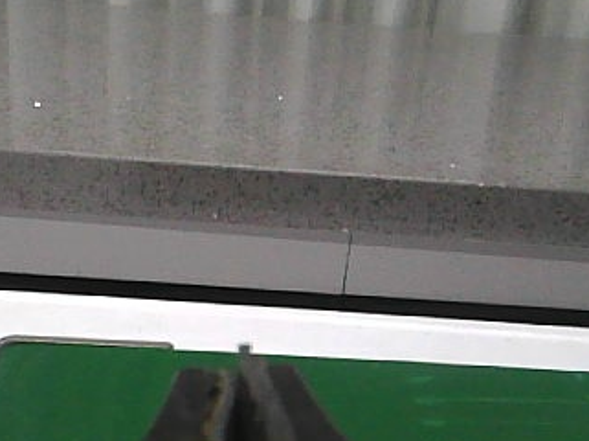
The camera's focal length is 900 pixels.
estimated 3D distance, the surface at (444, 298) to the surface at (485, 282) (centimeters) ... 2.8
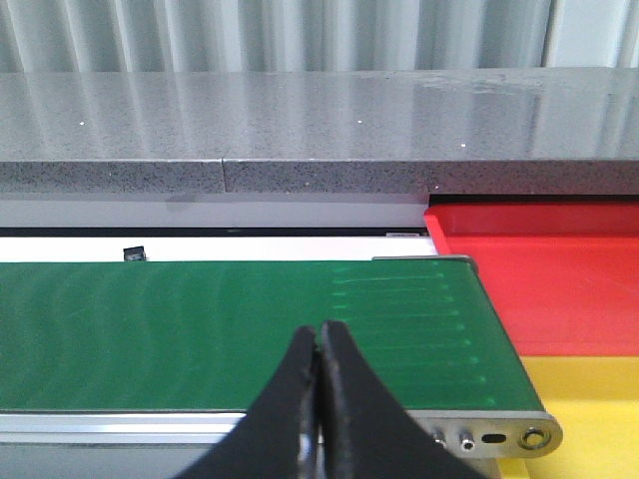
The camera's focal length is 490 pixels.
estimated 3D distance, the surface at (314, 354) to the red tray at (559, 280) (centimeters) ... 43.3
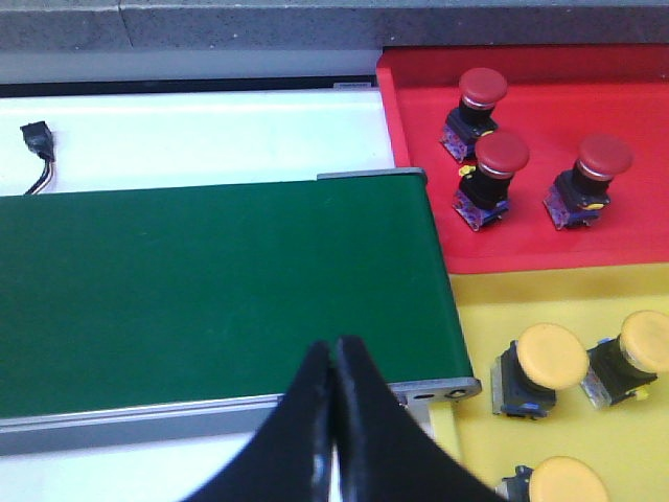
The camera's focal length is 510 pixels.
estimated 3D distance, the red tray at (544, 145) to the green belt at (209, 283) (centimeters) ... 33.6
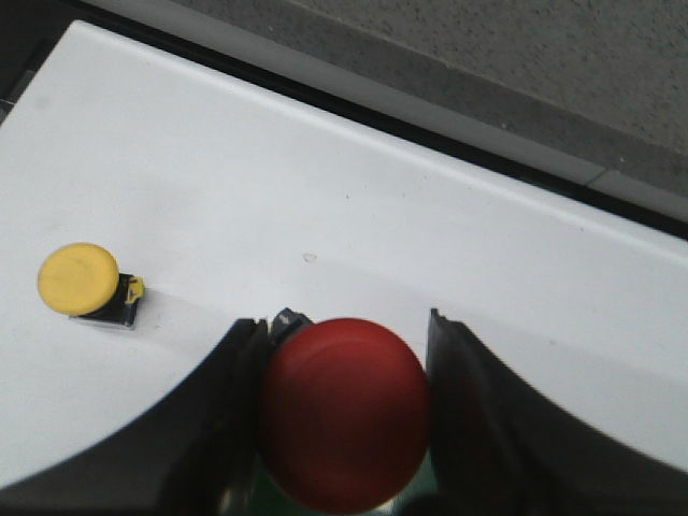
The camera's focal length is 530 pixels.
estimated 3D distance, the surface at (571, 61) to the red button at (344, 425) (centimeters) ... 31.0
